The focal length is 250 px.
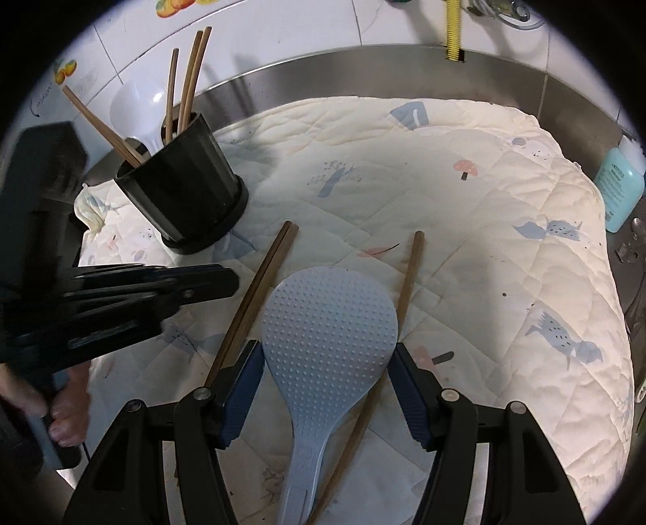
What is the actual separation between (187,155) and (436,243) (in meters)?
0.21

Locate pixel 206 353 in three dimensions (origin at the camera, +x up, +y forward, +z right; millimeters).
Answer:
(-58, 168, -90)

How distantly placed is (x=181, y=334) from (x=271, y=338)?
118 millimetres

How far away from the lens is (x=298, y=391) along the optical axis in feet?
0.35

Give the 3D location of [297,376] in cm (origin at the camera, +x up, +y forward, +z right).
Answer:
(-4.5, 10.8, -1.2)

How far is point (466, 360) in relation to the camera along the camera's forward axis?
0.13 meters

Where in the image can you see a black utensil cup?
[185,198]

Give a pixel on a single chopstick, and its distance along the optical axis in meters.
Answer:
[407, 282], 0.161 meters

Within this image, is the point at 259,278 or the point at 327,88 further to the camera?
the point at 327,88

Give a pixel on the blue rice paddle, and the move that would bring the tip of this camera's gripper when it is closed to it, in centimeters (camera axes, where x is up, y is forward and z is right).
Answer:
[327, 323], offset (1.6, -1.6, 0.0)

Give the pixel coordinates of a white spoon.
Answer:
[141, 109]

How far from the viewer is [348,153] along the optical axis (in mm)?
248

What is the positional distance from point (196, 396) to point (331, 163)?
245 millimetres

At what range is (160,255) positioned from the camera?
0.24 m

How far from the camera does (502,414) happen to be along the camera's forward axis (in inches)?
2.37

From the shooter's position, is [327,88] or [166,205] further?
[327,88]

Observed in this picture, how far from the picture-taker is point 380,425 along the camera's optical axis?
122 millimetres

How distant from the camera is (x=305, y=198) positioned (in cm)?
22.6

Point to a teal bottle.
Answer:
(617,190)

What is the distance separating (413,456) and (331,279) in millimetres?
112

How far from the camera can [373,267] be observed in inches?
6.91

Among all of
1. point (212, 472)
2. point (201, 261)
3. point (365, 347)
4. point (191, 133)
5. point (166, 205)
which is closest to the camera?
point (212, 472)

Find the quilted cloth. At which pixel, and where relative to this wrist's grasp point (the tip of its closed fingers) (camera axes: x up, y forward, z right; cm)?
(484,210), offset (9.6, 4.9, 14.0)
